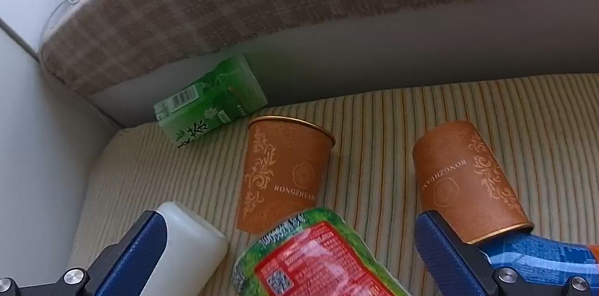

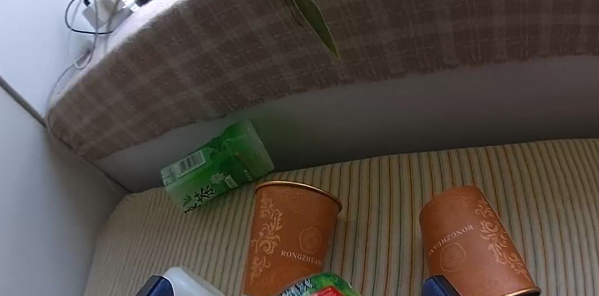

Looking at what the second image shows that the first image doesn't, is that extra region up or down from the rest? Up.
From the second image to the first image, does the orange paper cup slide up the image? Yes.
